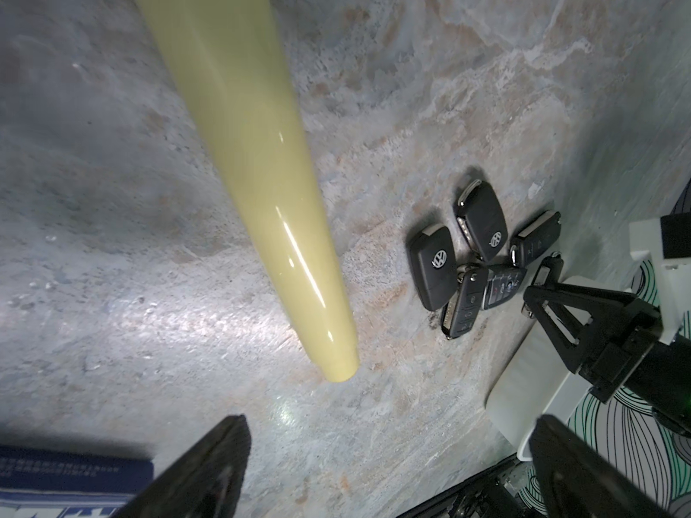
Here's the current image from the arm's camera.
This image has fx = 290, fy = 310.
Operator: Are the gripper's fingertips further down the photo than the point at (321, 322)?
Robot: yes
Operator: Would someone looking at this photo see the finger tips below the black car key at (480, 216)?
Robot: yes
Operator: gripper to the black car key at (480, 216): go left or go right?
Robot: right
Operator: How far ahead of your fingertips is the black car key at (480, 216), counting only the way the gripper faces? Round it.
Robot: 14 centimeters
